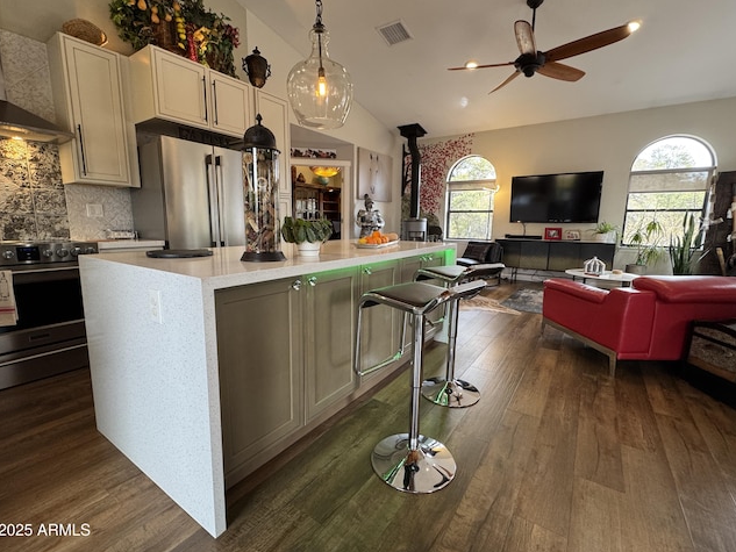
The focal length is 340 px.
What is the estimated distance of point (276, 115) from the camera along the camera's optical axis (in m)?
3.95

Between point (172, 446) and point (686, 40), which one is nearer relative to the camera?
point (172, 446)

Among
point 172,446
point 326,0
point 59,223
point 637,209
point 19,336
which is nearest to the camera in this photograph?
point 172,446

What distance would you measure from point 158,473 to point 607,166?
7264mm

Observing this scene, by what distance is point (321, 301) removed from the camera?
1.64 m

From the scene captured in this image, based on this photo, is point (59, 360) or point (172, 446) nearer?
point (172, 446)

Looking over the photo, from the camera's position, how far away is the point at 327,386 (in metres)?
1.77

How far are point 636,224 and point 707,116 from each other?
178cm

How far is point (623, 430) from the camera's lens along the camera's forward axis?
1858 mm

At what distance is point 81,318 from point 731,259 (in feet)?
24.9

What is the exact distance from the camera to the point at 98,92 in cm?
272

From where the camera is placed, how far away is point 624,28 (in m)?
2.67

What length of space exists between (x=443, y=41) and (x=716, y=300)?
3903mm

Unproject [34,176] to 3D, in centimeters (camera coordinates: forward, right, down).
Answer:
(269, -266, -80)

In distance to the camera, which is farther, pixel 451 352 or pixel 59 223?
pixel 59 223

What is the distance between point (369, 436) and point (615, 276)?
3.83 meters

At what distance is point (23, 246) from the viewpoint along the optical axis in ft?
7.26

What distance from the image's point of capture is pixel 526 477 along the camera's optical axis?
1509 mm

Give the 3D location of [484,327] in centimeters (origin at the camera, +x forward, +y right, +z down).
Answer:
(372, 129, 57)

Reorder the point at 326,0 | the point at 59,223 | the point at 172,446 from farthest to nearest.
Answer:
the point at 326,0 > the point at 59,223 > the point at 172,446

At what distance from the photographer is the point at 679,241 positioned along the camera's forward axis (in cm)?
540

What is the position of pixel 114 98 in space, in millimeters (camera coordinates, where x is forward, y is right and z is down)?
(2813, -2116, -1485)

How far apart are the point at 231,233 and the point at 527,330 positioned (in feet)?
10.6
